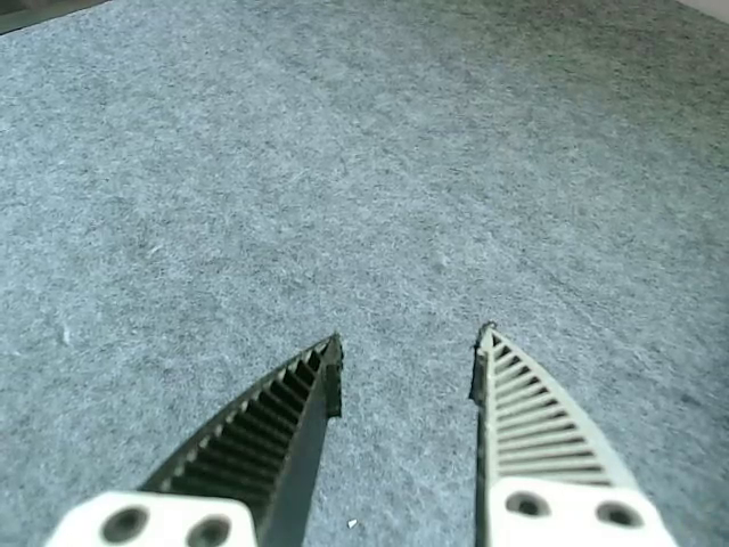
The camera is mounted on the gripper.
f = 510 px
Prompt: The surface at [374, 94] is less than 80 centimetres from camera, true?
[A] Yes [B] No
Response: A

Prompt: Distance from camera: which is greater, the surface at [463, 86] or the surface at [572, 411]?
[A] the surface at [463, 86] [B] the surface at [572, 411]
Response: A

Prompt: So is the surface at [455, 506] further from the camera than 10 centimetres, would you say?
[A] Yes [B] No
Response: A

